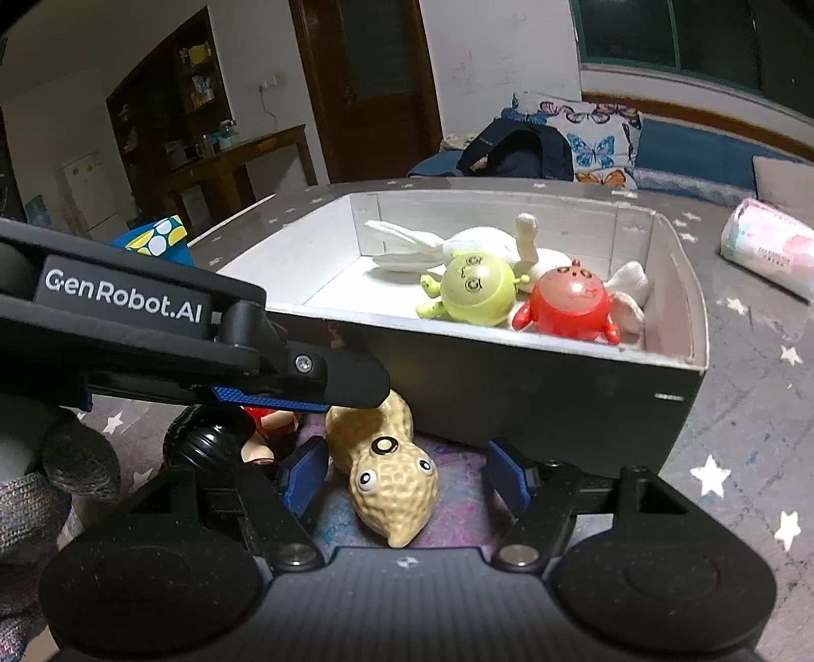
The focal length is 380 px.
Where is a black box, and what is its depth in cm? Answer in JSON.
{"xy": [534, 392], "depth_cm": 13.8}
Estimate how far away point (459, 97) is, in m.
1.688
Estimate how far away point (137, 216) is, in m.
3.359
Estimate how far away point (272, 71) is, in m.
1.946
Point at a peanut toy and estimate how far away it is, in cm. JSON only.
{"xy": [386, 473], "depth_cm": 12.1}
